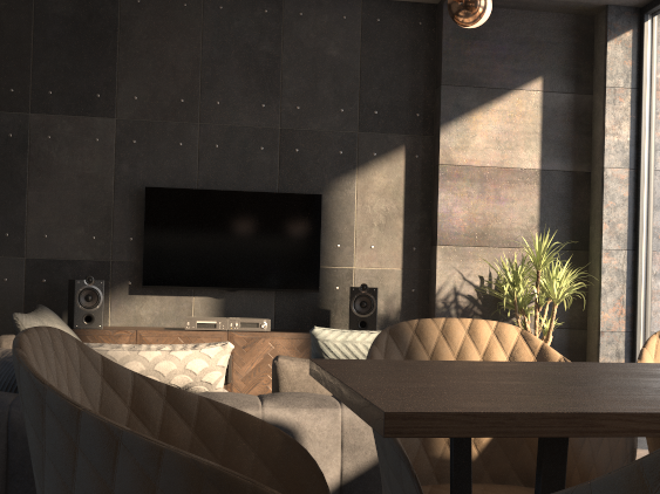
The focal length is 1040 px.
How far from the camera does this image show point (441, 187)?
301 inches

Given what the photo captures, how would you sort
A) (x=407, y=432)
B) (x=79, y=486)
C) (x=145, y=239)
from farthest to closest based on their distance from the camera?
(x=145, y=239), (x=79, y=486), (x=407, y=432)

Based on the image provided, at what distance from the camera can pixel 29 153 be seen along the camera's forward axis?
7.48m

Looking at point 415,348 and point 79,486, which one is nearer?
point 79,486

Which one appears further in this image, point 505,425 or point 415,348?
point 415,348

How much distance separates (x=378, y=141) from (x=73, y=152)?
2.20 metres

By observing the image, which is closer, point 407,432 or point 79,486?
point 407,432

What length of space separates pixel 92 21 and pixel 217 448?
632 cm

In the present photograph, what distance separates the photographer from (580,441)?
2179 mm

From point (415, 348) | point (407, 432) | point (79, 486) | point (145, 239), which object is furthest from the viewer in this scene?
point (145, 239)

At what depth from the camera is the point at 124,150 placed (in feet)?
24.8

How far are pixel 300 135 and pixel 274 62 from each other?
57 cm

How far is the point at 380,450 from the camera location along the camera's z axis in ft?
6.54

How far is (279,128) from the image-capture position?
25.3 feet

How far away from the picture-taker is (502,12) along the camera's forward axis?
7751 mm

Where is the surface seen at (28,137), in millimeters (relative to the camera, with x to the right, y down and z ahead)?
(-2112, -769, 7486)

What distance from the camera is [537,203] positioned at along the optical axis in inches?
305

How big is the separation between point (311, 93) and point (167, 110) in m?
1.06

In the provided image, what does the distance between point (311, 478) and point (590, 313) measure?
248 inches

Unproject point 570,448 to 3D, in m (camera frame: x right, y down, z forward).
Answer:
(0.52, 0.44, 2.20)

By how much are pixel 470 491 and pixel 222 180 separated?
6.05 meters

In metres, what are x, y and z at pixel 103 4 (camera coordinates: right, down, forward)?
(-1.61, -1.74, 7.58)

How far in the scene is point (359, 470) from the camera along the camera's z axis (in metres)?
2.75
